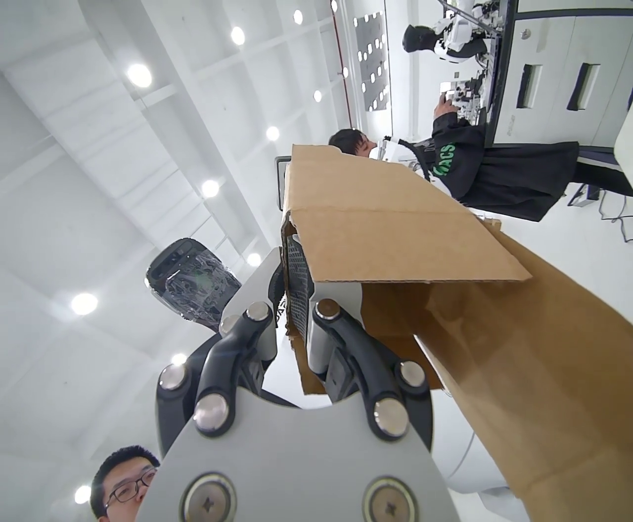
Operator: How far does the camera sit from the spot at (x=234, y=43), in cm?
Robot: 341.3 centimetres
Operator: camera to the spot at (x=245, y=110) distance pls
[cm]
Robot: 386.5 centimetres
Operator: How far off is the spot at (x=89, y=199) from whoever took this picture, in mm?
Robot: 2348 millimetres
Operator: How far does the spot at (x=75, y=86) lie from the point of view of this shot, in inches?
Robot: 77.0 inches
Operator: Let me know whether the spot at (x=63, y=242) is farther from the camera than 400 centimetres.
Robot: No
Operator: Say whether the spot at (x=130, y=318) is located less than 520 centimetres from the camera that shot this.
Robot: Yes
